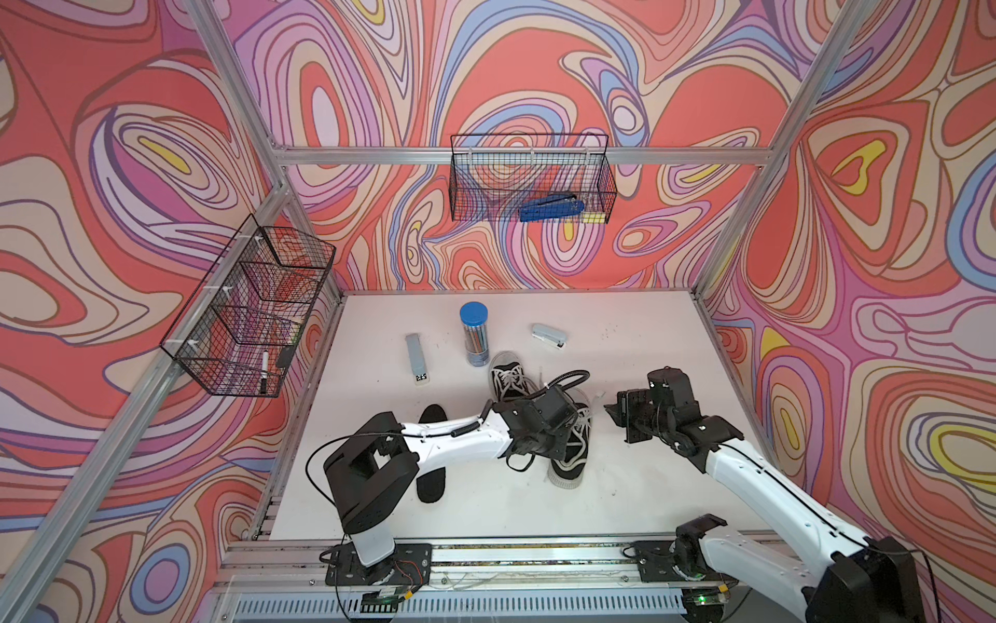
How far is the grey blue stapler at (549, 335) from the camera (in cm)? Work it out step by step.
Real span ~ 11.4 cm
Edges: (531, 326), (567, 344)
Span in the image = sqrt((567 - 531)**2 + (344 - 326)**2) = 40 px
Focal length ~ 380 px
Distance from the camera = focal length * real span / span in the image = 380 * 11.4 / 40 = 108.3 cm
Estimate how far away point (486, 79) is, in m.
0.815
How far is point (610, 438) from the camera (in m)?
0.907
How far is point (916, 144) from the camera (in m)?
0.606
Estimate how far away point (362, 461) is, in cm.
48.7
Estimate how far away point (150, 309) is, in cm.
60.4
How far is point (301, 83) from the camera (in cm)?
80.9
